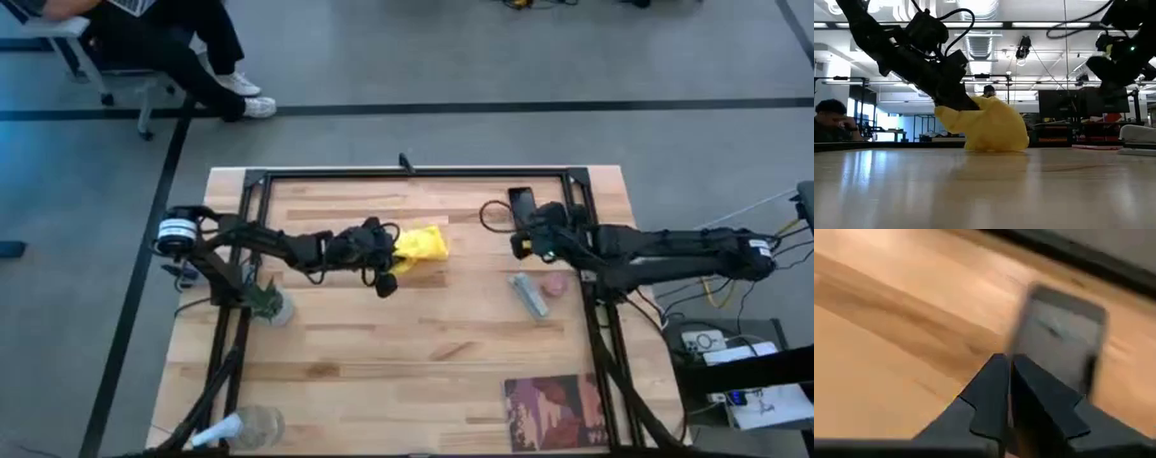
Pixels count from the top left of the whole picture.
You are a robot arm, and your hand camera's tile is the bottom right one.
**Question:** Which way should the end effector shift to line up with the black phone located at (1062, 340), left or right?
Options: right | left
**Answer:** right

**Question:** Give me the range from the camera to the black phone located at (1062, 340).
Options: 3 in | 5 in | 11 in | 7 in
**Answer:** 11 in

